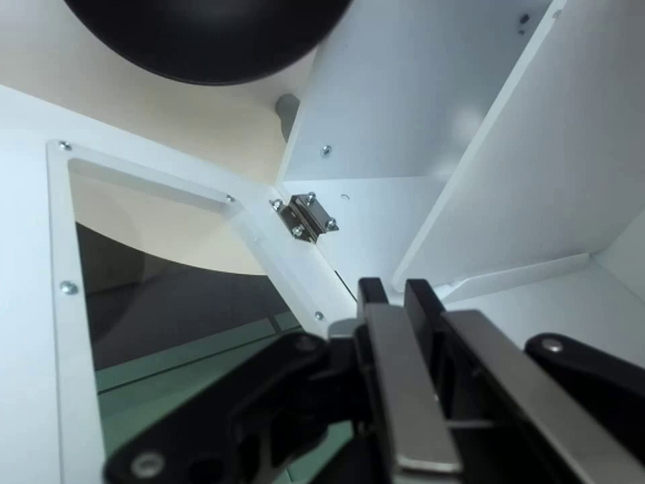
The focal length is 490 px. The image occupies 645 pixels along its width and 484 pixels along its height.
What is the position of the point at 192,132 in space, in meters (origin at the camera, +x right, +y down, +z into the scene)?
(-0.109, -0.092, 0.410)

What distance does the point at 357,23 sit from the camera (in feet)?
1.082

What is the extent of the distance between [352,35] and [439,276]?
0.562 ft

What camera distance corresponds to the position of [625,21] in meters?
0.231

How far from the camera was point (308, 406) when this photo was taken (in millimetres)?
118

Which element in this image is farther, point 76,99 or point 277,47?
point 76,99

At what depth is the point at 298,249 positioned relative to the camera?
34.4 cm

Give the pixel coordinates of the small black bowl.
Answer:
(209,39)

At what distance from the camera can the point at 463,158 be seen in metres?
0.254

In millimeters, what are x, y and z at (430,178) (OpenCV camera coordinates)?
(106, -62, 488)

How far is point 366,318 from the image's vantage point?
13.7cm

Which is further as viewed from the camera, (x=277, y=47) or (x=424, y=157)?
(x=424, y=157)

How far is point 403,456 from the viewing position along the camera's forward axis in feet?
0.244

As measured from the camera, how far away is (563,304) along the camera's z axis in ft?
1.274

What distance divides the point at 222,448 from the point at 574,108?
25.6 centimetres

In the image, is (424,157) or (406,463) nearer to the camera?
(406,463)

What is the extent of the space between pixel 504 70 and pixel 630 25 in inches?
8.21

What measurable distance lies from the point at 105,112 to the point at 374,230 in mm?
224
